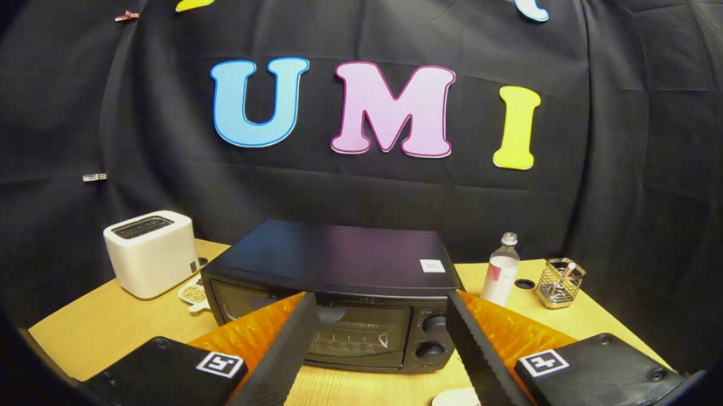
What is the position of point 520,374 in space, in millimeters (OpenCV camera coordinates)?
(47, 64, 63)

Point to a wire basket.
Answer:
[560, 282]

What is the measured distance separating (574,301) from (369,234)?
1.714 ft

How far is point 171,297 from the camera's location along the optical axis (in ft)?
1.607

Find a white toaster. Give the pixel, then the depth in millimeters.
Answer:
(150, 253), 450 millimeters

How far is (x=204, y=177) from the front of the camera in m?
0.831

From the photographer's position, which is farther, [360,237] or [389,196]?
[389,196]

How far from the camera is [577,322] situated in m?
0.416

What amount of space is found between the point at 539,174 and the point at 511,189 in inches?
5.27

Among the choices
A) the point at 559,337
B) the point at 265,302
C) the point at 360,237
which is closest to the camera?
the point at 559,337

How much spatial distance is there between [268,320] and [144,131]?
1.059 metres

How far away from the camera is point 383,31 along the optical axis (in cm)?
74.9

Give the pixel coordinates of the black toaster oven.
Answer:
(338, 290)

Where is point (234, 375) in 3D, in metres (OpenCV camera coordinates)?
(-0.039, 0.060, 0.065)

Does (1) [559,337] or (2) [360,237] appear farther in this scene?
(2) [360,237]

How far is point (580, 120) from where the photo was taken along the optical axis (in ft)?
2.686

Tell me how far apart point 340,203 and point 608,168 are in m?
0.997

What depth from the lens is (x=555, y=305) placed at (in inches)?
18.79

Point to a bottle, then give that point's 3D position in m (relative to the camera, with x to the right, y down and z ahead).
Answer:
(502, 269), at (0.272, 0.156, 0.503)

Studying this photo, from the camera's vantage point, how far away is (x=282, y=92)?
2.595ft

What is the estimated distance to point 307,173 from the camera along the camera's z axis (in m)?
0.847
